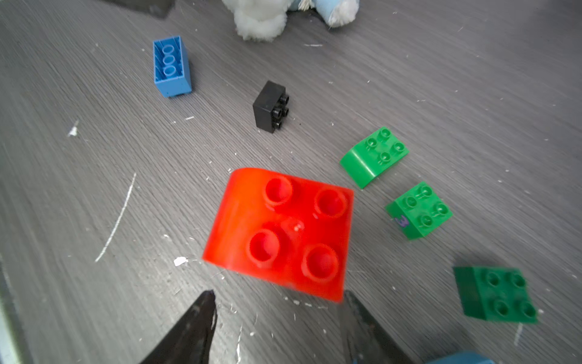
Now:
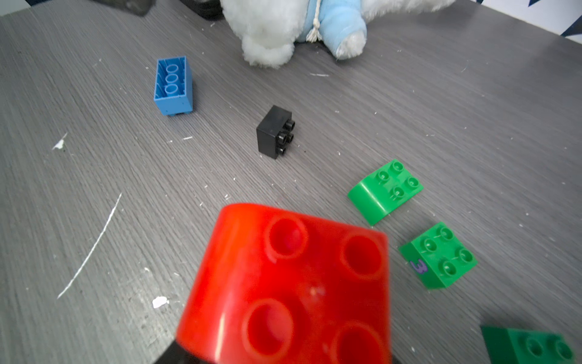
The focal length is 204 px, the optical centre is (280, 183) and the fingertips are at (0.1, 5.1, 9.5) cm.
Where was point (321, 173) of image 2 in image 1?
[315, 144]
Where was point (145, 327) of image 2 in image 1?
[171, 281]
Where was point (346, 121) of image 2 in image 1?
[339, 91]
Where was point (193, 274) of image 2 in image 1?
[206, 236]
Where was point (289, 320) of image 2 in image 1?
[276, 243]
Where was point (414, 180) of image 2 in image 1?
[400, 145]
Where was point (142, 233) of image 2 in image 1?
[159, 206]
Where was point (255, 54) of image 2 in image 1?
[248, 27]
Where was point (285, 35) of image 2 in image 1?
[277, 4]
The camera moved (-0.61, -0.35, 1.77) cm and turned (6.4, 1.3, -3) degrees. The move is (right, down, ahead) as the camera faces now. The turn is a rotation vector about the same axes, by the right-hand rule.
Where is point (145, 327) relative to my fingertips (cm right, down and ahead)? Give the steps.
In image 1: (171, 281)
Lens distortion: small
With the camera's turn undone = (171, 281) rotated by (-6.4, -1.3, 3) degrees = (152, 306)
Parallax in y = 306 - 327 = -21 px
Pixels from centre = 306 - 183 = 123 px
Depth = (focal length * move down - pixels from centre * move ahead) / parallax = (204 * (-0.35) - 123 * 1.77) / (-21) = (-71.4 - 217.71) / (-21) = -289.11 / (-21) = 13.8 cm
Right of the camera ≈ -9.1 cm
Down from the camera ≈ 9.1 cm
From the fingertips = (right, down, depth) - fingertips = (-9.1, 9.1, 13.8) - (0.1, 5.1, 9.5) = (-9.2, 4.0, 4.3) cm
Between the fingers? no
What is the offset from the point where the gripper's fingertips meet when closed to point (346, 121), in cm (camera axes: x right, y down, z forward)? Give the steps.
In image 1: (339, 91)
Lens distortion: small
With the camera's turn undone = (339, 91) rotated by (-6.4, -1.3, 3) degrees = (336, 121)
Parallax in x = 336 - 346 = -10 px
Pixels from centre = 336 - 280 = 56 px
Depth = (focal length * move right - pixels from centre * move ahead) / parallax = (204 * (-0.61) - 56 * 1.77) / (-10) = (-124.44 - 99.12) / (-10) = -223.56 / (-10) = 22.4 cm
Right of the camera ≈ 7.2 cm
Down from the camera ≈ -6.3 cm
From the fingertips = (right, down, depth) - fingertips = (7.2, -6.3, 22.4) - (0.1, 5.1, 9.5) = (7.1, -11.4, 12.9) cm
Between the fingers? no
